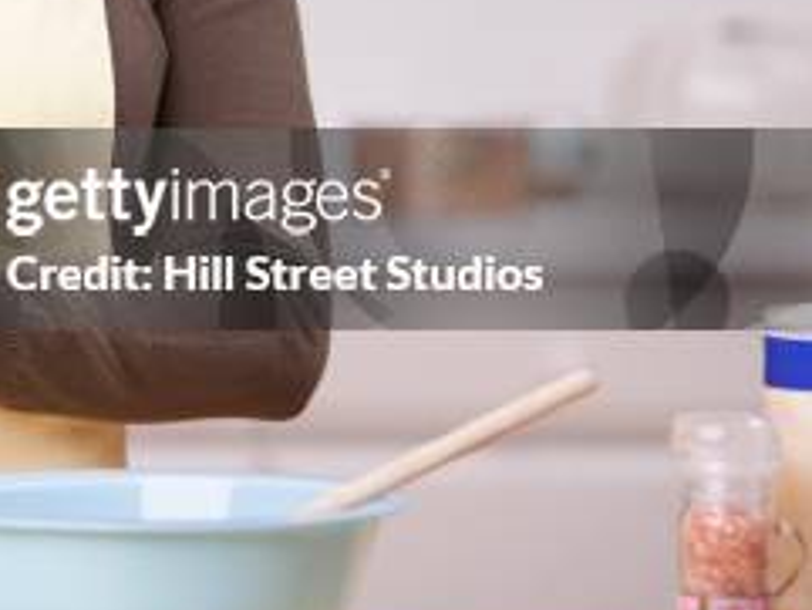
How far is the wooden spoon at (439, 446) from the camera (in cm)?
268.6
